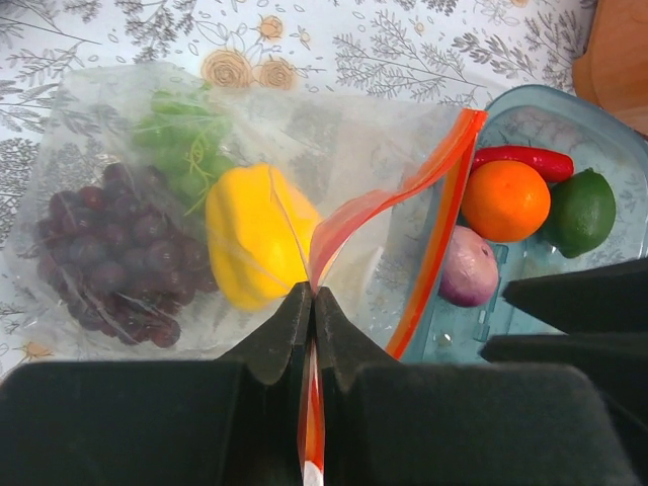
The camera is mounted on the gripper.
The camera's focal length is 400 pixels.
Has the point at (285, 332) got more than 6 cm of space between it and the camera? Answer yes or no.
Yes
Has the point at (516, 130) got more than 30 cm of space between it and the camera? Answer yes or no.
Yes
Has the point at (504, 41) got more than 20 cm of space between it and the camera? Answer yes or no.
Yes
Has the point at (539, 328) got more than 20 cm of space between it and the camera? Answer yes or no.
Yes
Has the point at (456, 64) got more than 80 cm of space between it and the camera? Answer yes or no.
No
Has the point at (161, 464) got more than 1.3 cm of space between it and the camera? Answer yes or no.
Yes
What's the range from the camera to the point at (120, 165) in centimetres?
28.4 cm.
